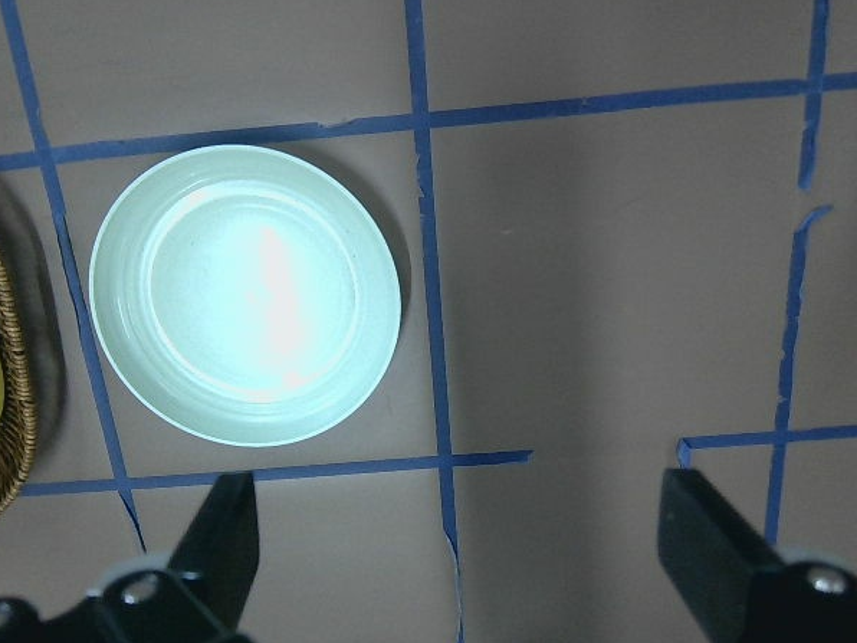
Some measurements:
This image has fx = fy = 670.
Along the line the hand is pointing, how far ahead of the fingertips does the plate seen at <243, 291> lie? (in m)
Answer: 0.287 meters from the fingertips.
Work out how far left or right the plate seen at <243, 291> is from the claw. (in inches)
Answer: It comes to 5.0 inches left.
